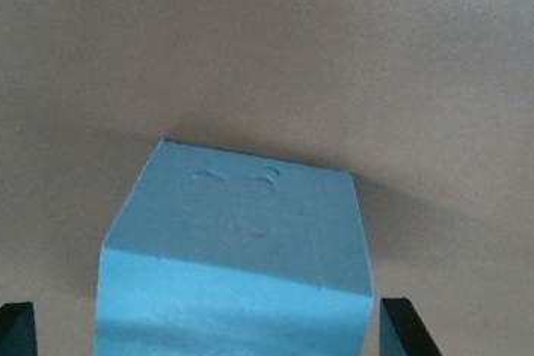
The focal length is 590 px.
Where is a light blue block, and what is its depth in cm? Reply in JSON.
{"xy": [234, 305], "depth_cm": 12.8}
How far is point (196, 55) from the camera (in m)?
0.169
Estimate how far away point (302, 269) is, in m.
0.130
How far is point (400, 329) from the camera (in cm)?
13.1
